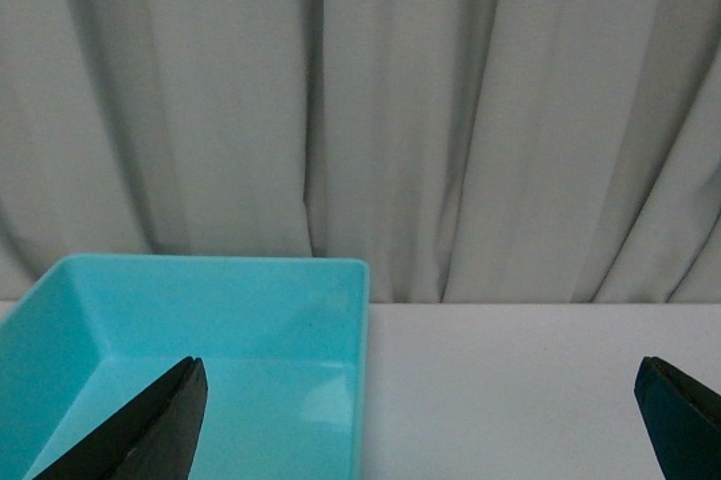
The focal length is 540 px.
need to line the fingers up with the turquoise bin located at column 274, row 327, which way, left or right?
Should be left.

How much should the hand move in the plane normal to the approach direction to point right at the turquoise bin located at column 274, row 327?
Go 8.3 cm left and 20.8 cm down.

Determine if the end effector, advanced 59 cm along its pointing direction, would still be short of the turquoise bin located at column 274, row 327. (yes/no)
no

